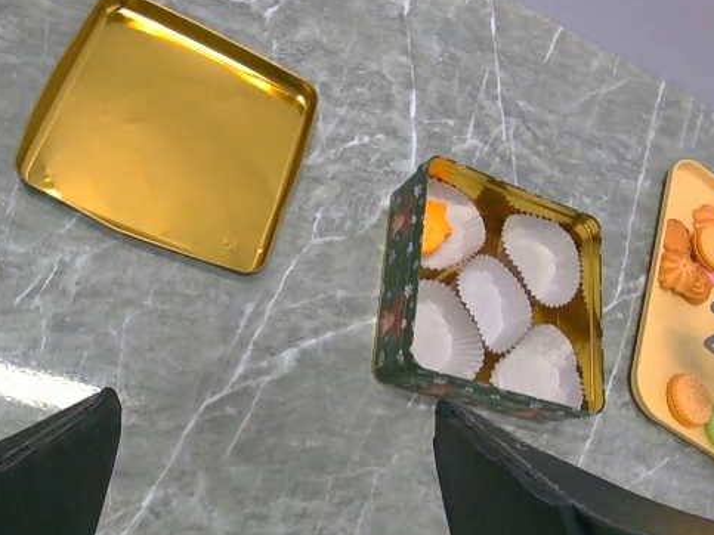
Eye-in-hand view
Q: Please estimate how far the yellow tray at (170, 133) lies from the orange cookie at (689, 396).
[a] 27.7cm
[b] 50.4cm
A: b
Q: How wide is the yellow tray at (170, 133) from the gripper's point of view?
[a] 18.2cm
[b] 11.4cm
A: a
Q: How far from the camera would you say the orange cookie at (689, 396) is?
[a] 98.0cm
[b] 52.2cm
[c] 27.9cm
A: b
